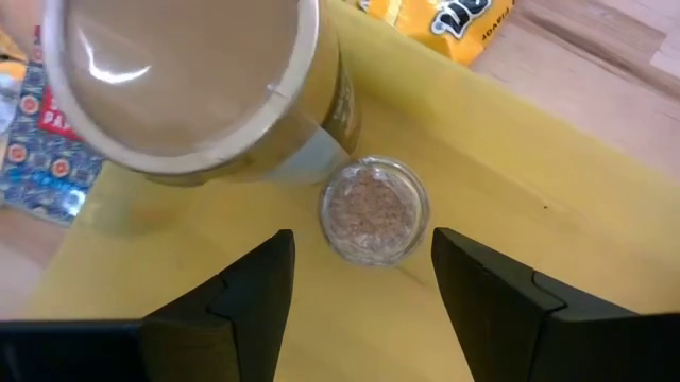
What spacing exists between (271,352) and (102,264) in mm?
165

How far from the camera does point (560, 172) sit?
0.160 meters

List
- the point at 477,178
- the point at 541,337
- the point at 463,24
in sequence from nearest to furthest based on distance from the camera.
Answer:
the point at 541,337 < the point at 463,24 < the point at 477,178

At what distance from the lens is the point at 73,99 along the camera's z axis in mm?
68

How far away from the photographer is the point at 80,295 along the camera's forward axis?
0.646ft

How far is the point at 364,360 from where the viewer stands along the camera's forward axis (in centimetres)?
17.2

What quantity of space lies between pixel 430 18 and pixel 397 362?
157 millimetres

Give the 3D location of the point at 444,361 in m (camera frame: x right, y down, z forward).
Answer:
(0.052, 0.083, 0.167)

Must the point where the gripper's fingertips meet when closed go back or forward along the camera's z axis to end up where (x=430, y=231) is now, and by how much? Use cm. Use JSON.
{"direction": "forward", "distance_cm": 5.7}

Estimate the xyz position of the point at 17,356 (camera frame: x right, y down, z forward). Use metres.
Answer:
(-0.033, 0.017, 0.036)

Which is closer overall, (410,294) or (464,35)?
(464,35)

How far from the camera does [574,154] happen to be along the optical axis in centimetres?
15.9

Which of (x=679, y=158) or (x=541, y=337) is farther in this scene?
(x=679, y=158)

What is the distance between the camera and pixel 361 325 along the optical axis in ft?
0.565

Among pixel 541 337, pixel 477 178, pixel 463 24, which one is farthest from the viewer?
pixel 477 178

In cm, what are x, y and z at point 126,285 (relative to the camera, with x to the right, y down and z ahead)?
(-11.8, 5.4, 19.3)

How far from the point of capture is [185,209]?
18.7 cm

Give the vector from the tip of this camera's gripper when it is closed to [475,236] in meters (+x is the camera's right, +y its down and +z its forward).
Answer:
(0.055, 0.004, 0.056)

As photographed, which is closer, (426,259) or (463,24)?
(463,24)

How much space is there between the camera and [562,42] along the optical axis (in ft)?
0.521

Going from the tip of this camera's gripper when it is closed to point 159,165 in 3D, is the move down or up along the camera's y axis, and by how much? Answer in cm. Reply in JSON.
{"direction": "up", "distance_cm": 2.3}

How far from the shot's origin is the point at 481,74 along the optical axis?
16.4 cm

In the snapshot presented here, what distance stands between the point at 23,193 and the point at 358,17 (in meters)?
0.172

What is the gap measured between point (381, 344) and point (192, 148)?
14.4 centimetres

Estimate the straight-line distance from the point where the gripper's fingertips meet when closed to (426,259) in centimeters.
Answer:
6.9

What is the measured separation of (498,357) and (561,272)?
4.16 inches

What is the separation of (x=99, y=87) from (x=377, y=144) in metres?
0.123
